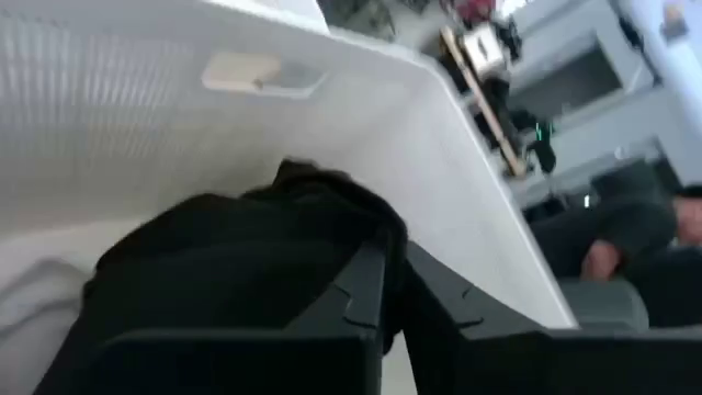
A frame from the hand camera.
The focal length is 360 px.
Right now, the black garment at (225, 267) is 5 cm from the gripper tips.
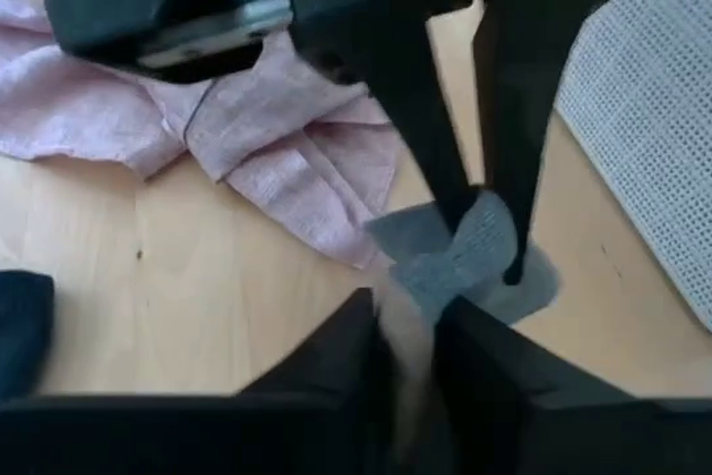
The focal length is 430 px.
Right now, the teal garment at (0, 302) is 16 cm from the gripper tips.
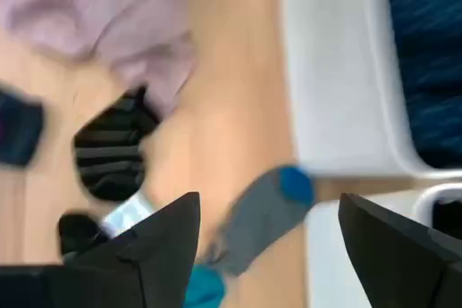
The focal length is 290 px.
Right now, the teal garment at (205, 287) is 28 cm from the gripper tips.
